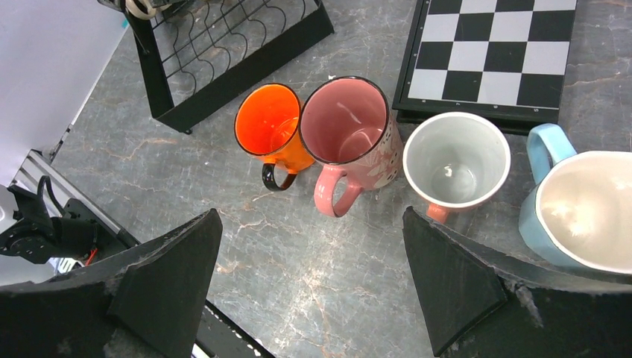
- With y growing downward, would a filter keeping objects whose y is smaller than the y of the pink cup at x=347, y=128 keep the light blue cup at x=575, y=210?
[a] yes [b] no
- b
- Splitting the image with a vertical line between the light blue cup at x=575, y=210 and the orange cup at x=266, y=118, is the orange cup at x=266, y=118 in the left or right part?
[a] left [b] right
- a
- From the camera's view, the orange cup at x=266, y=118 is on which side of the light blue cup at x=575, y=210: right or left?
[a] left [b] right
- a
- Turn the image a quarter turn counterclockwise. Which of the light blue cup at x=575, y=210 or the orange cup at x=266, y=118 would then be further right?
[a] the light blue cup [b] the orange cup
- a
